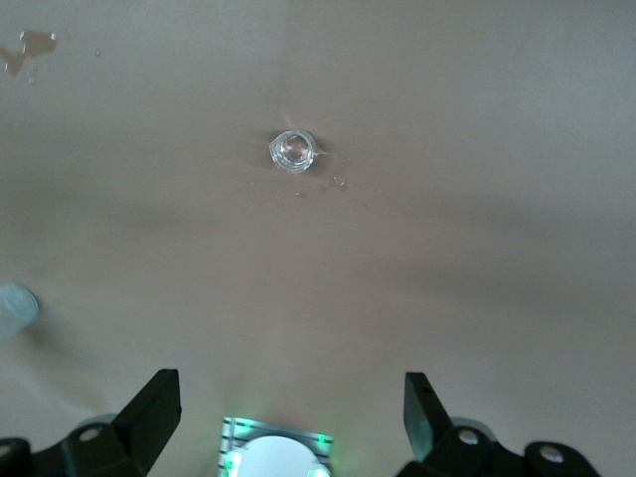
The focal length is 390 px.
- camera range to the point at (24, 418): 72.3 cm
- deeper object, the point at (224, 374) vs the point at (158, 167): The point at (224, 374)
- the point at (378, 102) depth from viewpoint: 47.2 cm
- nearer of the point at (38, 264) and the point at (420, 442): The point at (420, 442)
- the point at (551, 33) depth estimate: 43.0 cm
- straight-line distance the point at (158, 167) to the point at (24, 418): 58.9 cm
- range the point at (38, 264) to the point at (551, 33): 77.1 cm
